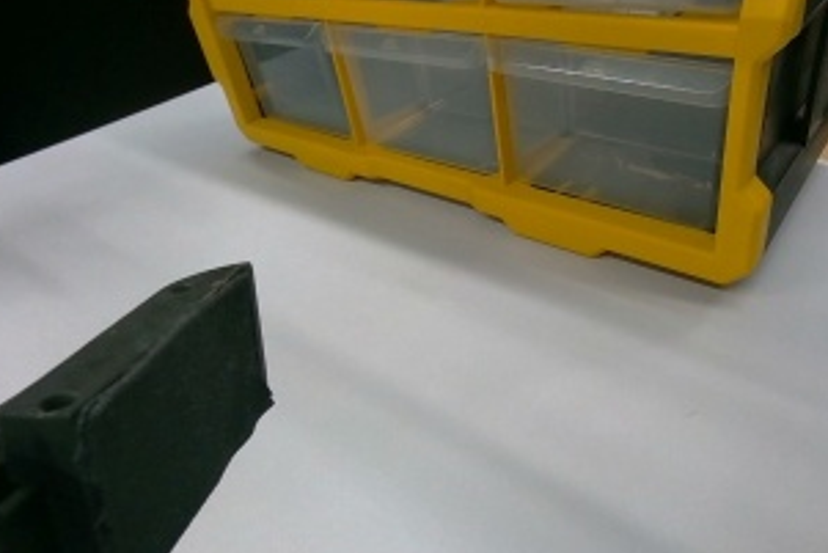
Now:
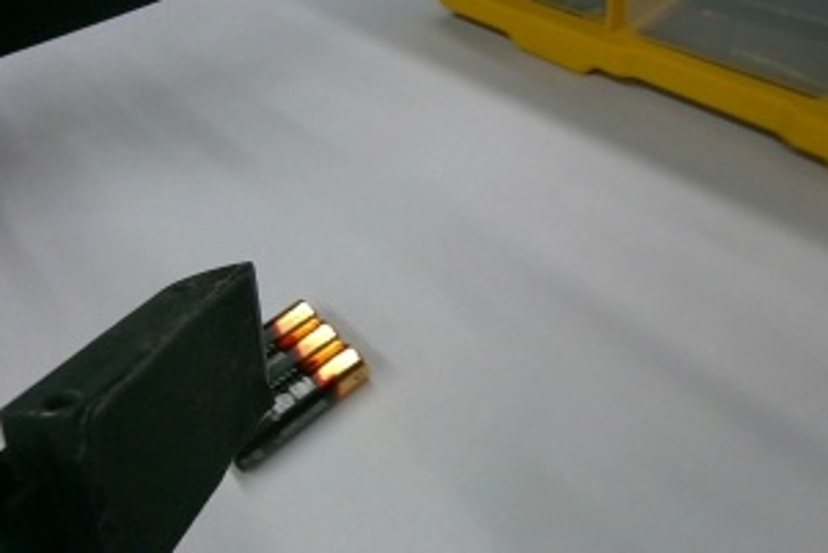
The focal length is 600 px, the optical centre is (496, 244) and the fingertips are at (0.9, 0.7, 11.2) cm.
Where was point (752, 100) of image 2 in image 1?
[449, 182]
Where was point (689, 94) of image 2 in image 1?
[415, 185]
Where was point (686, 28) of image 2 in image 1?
[419, 138]
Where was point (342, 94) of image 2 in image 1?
[154, 218]
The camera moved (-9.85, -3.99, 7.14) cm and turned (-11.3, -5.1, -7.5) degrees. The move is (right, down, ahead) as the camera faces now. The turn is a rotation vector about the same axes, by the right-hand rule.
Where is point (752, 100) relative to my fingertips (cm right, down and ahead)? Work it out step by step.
Match in image 1: (449, 182)
Lens distortion: small
Corrected for the turn = (449, 182) rotated by (11.3, 5.1, 7.5) degrees = (518, 56)
Parallax in x = 518 - 752 = -234 px
Pixels from centre = 518 - 496 = 22 px
Depth = (focal length * move right - pixels from centre * move ahead) / parallax = (600 * (-9.85) - 22 * 7.14) / (-234) = (-5910 - 157.08) / (-234) = -6067.08 / (-234) = 25.9 cm
Right of the camera = (x - centre x) * depth / focal length = (752 - 496) * 25.9 / 600 = 11.1 cm
Down from the camera = (y - centre y) * depth / focal length = (100 - 244) * 25.9 / 600 = -6.2 cm
From the fingertips = (right, down, depth) - fingertips = (11.1, -6.2, 25.9) - (0.9, 0.7, 11.2) = (10.2, -6.9, 14.7) cm
Between the fingers? no
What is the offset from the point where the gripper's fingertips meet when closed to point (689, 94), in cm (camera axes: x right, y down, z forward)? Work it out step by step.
Match in image 1: (415, 185)
Lens distortion: small
Corrected for the turn = (415, 185) rotated by (11.3, 5.1, 7.5) degrees = (483, 56)
Parallax in x = 483 - 689 = -206 px
Pixels from centre = 483 - 496 = -13 px
Depth = (focal length * move right - pixels from centre * move ahead) / parallax = (600 * (-9.85) - (-13) * 7.14) / (-206) = (-5910 - (-92.82)) / (-206) = -5817.18 / (-206) = 28.2 cm
Right of the camera = (x - centre x) * depth / focal length = (689 - 496) * 28.2 / 600 = 9.1 cm
Down from the camera = (y - centre y) * depth / focal length = (94 - 244) * 28.2 / 600 = -7.0 cm
From the fingertips = (right, down, depth) - fingertips = (9.1, -7.0, 28.2) - (0.9, 0.7, 11.2) = (8.2, -7.7, 17.0) cm
Between the fingers? no
